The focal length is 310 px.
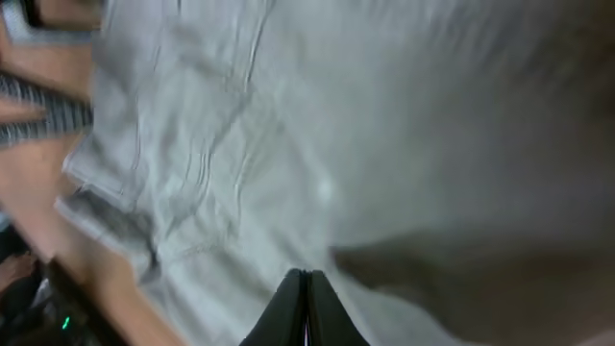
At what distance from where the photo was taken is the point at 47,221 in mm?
487

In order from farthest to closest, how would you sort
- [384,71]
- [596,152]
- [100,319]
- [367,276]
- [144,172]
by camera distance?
[100,319] → [144,172] → [367,276] → [384,71] → [596,152]

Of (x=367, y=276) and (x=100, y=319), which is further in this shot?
(x=100, y=319)

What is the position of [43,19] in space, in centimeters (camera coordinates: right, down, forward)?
(-16.7, -9.8, 19.8)

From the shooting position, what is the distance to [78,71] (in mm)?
282

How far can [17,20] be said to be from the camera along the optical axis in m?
0.189

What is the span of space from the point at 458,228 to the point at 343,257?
4.5 cm

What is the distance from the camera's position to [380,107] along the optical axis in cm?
10.3

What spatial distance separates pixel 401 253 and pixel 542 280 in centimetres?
4.1

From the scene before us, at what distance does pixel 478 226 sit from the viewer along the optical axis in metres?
0.096

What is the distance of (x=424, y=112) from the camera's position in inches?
3.74

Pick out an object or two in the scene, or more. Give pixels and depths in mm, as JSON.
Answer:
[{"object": "blurred grey shorts", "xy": [287, 144], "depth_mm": 130}]

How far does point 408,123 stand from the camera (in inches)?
3.87

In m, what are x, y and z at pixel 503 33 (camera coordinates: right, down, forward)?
(0.052, -0.036, 0.081)

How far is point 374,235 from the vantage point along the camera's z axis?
0.115m

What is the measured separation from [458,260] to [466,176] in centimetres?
3.0

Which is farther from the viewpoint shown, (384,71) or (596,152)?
(384,71)
